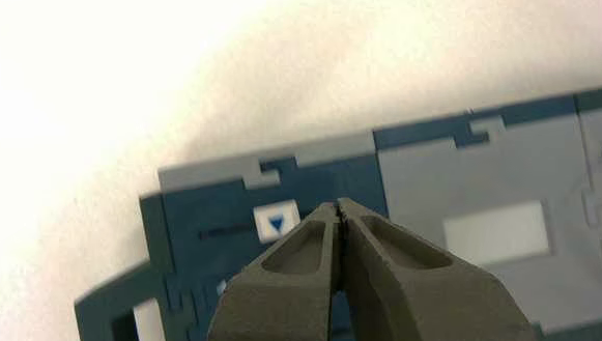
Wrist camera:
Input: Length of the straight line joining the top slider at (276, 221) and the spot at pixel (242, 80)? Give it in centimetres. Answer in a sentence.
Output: The spot at pixel (242, 80) lies at a distance from the top slider at (276, 221) of about 11.8 cm.
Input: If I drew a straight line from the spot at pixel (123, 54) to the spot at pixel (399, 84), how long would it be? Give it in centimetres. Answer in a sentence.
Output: Going straight from the spot at pixel (123, 54) to the spot at pixel (399, 84) covers 17.8 cm.
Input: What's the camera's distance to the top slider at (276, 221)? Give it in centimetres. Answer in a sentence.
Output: The top slider at (276, 221) lies at roughly 20.3 cm from the camera.
